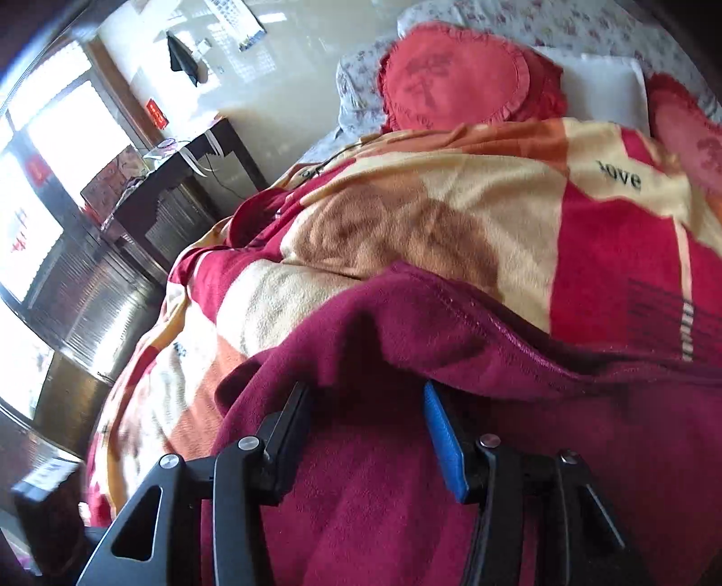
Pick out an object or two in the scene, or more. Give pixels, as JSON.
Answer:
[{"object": "window", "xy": [41, 180]}]

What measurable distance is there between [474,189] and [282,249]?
19.1 cm

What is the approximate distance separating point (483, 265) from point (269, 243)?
23.2 cm

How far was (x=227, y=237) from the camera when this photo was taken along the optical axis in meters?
0.382

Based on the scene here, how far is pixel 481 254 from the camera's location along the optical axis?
0.633 feet

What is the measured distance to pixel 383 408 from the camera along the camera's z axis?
12.1cm

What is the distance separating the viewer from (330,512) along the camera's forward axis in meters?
0.105

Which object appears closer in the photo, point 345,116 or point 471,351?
point 471,351

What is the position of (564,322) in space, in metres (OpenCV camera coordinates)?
(0.139, 0.001, 0.155)

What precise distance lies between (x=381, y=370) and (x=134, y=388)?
1.185ft

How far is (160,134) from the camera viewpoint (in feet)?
4.402

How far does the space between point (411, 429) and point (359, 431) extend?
0.024 m

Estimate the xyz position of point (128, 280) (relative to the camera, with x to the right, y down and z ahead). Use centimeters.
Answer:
(-181.2, -31.0, 157.6)

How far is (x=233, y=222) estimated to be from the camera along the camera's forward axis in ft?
1.243

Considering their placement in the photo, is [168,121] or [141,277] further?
[141,277]

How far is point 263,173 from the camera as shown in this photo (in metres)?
1.476

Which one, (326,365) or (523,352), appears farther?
(326,365)

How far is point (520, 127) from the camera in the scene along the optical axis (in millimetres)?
224
